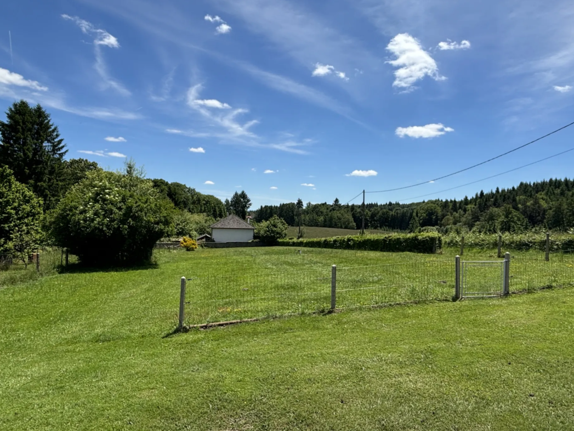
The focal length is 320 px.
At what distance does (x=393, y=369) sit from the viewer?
4.12m

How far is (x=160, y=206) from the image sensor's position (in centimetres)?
2060

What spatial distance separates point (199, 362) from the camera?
4.69 meters

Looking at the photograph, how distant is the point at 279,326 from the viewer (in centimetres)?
609

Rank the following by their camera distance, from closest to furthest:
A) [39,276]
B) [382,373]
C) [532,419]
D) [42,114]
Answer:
[532,419]
[382,373]
[39,276]
[42,114]

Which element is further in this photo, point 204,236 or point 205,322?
point 204,236

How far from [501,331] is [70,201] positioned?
21899 mm

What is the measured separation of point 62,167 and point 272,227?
91.4 feet

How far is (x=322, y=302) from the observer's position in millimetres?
7783

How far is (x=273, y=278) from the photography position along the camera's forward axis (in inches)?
468

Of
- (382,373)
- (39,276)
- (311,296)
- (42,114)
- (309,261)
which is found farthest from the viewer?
(42,114)

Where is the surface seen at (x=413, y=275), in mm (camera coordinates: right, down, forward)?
(4270, 2026, 10640)

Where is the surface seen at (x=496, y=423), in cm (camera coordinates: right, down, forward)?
(198, 197, 295)

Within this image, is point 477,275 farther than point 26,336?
Yes

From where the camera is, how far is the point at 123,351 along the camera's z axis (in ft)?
17.9

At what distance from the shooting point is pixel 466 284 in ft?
28.2

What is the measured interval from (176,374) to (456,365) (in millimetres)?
3715

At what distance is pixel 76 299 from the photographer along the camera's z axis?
10392mm

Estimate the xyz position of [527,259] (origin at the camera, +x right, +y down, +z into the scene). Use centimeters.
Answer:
(1102, 202, 1424)

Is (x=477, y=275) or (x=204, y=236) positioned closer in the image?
(x=477, y=275)

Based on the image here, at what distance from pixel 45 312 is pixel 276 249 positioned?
2882 cm

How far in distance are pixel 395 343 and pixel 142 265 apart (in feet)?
61.3

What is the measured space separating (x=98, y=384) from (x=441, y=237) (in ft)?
71.3
